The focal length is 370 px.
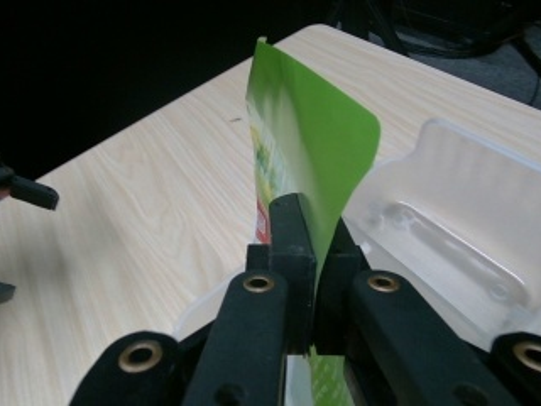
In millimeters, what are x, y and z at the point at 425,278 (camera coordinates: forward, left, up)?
(276, -116, -56)

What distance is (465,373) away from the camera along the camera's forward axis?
50 mm

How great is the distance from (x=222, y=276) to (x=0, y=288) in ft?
0.533

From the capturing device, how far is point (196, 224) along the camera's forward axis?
1.179ft

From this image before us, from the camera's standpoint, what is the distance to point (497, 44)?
1384 mm

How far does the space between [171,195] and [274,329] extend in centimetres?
35.0

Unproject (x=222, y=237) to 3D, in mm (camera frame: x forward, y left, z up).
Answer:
(342, 45, -32)

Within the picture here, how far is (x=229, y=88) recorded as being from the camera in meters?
0.498

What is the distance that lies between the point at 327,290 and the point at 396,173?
9.36 inches

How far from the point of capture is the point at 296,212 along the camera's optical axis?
0.099 meters

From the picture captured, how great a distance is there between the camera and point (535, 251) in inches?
9.48

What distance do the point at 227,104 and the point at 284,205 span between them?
0.397 m

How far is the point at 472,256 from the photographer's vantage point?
277mm

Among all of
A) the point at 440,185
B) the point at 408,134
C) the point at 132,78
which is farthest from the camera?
the point at 132,78

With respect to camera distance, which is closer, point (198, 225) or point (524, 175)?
point (524, 175)

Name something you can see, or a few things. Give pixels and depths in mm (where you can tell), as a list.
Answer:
- tray wall (502, 210): 244 mm
- thin green film (306, 142)

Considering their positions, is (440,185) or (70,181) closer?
(440,185)

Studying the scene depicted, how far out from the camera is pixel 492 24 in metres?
1.318
